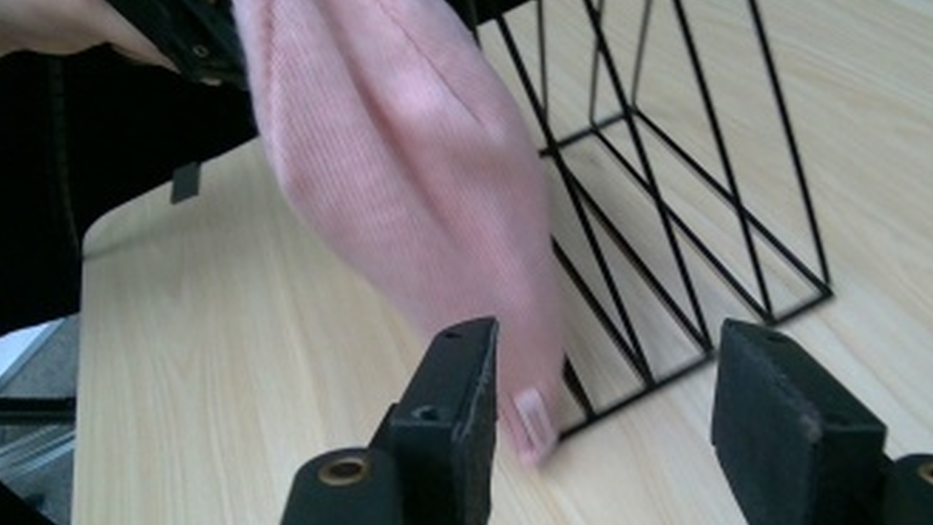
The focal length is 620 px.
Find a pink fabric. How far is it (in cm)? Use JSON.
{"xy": [406, 168], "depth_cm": 18.6}
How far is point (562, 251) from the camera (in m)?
0.34
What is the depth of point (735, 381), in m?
0.10
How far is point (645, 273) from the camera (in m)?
0.32
